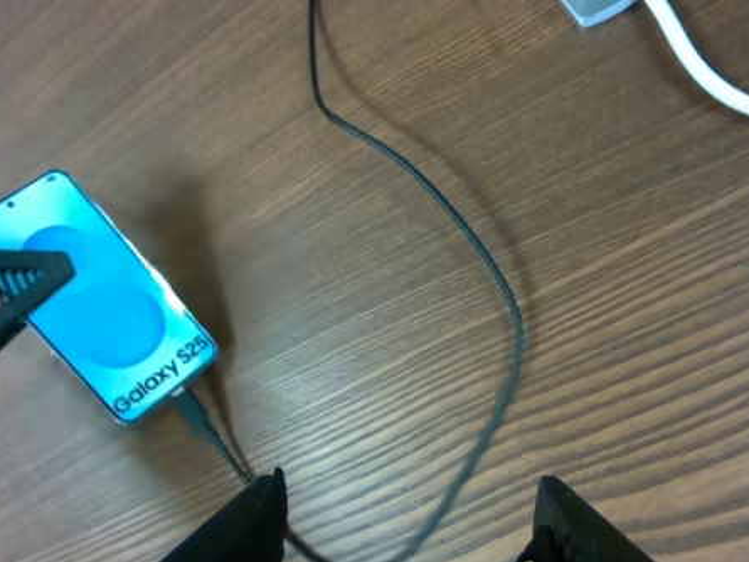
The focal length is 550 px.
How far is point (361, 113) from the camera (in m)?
0.331
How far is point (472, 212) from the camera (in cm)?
29.7
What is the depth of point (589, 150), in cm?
27.8
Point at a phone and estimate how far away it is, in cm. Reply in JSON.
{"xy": [116, 325], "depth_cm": 31.5}
